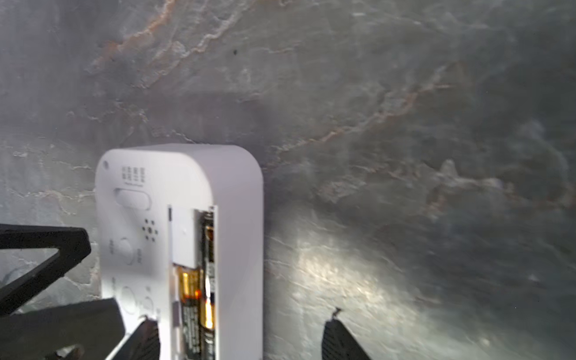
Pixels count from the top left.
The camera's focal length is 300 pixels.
Operator: depth check: point (296, 310) vs point (210, 185), which is farther
Robot: point (296, 310)
Operator: Quick sanity check: point (353, 169) more than 0.077 m out from the camera? Answer yes or no.
Robot: Yes.
Operator: Please report the distance between the lens and point (517, 244). Report lengths in m. Digits only.
Robot: 0.12
Operator: Depth to point (71, 245), please. Report lengths in m. Digits only.
Robot: 0.15
